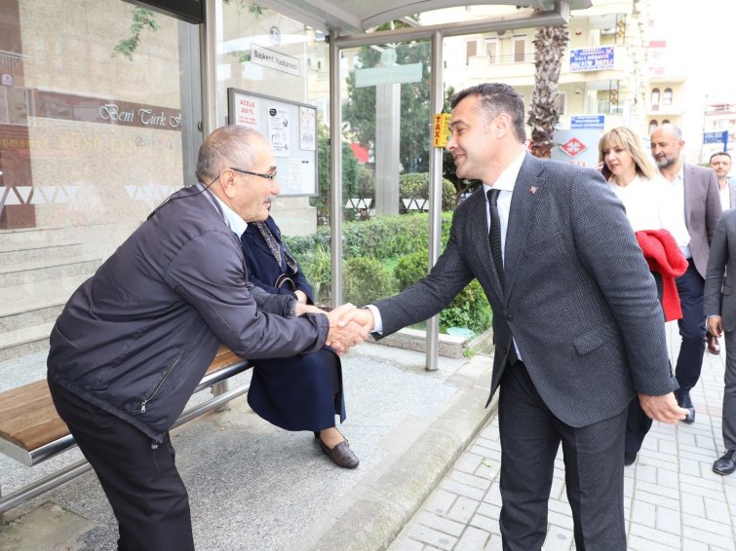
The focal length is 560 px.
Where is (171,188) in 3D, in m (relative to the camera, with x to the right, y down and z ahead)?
(-1.66, -0.74, 4.72)

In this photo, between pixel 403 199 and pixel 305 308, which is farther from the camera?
pixel 403 199

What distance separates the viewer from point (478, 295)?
620 centimetres

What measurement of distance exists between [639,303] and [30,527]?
284 centimetres

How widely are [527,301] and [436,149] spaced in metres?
2.73

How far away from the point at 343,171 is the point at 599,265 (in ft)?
11.1

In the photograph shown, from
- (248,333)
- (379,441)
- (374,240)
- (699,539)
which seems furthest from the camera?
(374,240)

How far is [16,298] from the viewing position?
4002 mm

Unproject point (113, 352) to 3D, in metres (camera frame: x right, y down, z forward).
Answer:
(-0.82, 0.25, 1.80)

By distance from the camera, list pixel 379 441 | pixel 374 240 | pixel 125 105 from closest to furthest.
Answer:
1. pixel 379 441
2. pixel 125 105
3. pixel 374 240

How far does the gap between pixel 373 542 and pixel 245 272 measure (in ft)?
4.82

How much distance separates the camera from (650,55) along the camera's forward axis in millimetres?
68357

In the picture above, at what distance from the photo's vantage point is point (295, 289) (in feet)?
11.3

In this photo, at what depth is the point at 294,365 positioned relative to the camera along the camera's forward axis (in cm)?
307

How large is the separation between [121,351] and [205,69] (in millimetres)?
2238

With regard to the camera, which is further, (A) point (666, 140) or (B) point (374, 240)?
(B) point (374, 240)

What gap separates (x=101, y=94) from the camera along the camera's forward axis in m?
4.21

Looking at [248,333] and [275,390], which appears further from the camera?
[275,390]

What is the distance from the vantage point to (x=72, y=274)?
4299 millimetres

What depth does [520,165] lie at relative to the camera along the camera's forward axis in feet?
6.78

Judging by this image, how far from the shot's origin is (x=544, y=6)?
3821mm

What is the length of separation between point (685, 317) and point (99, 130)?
4.67 meters

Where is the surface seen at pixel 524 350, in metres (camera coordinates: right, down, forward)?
(0.57, 0.27, 2.02)
